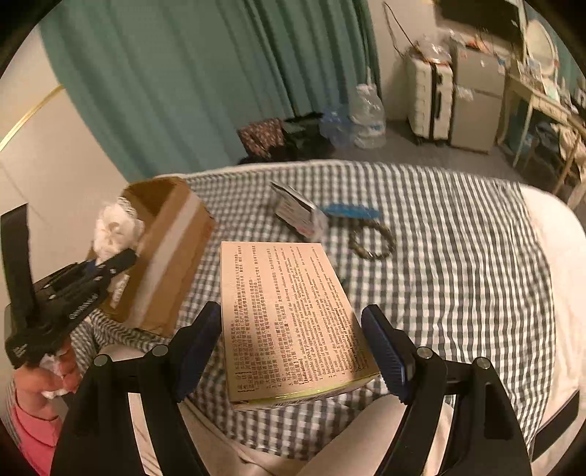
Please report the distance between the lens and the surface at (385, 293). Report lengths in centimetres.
Looks like 30.3 cm.
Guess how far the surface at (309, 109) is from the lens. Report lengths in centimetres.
The surface at (309, 109) sits about 182.4 cm away.
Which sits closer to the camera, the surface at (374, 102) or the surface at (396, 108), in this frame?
The surface at (374, 102) is closer to the camera.
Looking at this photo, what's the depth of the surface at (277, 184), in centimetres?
That's 37.1 cm.
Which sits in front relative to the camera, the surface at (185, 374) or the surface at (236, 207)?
The surface at (185, 374) is nearer the lens.
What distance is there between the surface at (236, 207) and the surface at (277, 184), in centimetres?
My estimate is 14.7 cm.
